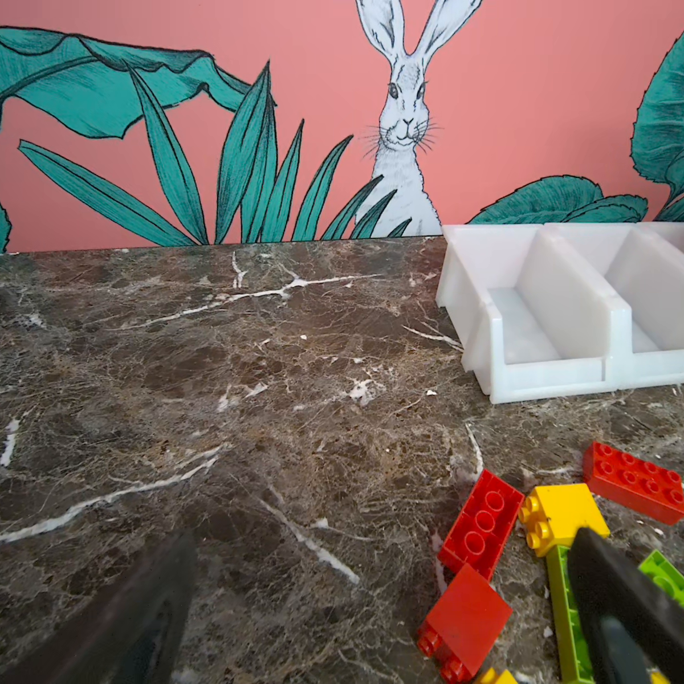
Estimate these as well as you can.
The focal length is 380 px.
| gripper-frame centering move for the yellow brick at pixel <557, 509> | 0.118 m right, 0.125 m down |
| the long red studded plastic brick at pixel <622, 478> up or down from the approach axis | down |
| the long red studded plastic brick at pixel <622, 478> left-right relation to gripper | right |
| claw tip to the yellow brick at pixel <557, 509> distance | 0.206 m |
